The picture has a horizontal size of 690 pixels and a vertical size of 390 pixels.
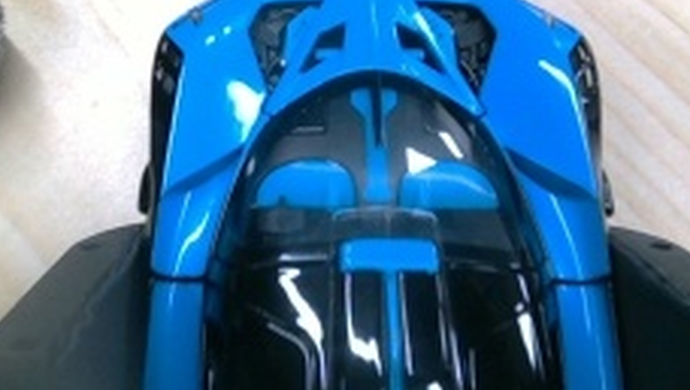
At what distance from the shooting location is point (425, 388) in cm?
7.0

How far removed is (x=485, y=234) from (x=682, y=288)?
22 mm

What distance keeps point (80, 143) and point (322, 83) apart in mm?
58

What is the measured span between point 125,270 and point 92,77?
0.06 metres

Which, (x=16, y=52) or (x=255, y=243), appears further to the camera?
(x=16, y=52)

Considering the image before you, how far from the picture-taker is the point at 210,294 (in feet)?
0.25

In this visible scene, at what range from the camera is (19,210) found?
11.4 centimetres

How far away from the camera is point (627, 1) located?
13.5 centimetres

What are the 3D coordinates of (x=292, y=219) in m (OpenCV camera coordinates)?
(-0.006, 0.003, 0.079)

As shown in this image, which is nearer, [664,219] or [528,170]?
[528,170]

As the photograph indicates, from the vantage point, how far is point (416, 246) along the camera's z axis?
3.01 inches

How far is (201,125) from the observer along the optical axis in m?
0.08

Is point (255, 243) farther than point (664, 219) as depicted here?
No

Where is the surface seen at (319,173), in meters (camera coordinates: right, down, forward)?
(-0.003, -0.003, 0.082)

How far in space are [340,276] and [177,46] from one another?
1.55 inches

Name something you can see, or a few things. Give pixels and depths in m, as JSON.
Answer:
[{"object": "car", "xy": [382, 167], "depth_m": 0.082}]

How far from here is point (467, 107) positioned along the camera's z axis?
0.276 feet

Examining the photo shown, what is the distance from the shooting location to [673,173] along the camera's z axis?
0.12 m
